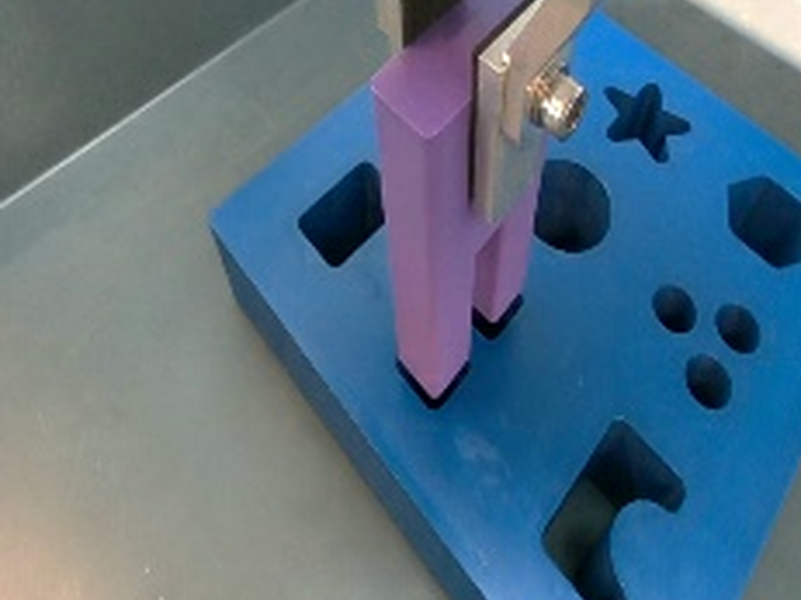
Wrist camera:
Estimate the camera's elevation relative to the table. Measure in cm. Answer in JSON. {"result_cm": 24.1}
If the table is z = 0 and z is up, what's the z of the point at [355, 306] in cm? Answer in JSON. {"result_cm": 5.0}
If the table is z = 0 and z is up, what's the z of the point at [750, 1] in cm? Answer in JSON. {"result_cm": 20.4}
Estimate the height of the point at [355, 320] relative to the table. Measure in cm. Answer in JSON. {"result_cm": 5.0}
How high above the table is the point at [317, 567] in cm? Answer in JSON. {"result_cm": 0.0}
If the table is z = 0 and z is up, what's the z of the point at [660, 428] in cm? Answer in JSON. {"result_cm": 4.9}
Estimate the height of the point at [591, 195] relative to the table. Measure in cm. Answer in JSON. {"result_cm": 4.0}
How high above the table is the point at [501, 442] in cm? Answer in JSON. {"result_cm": 5.0}
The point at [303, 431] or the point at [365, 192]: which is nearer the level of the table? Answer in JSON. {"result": "point at [303, 431]"}
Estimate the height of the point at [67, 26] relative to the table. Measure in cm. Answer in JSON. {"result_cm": 4.9}
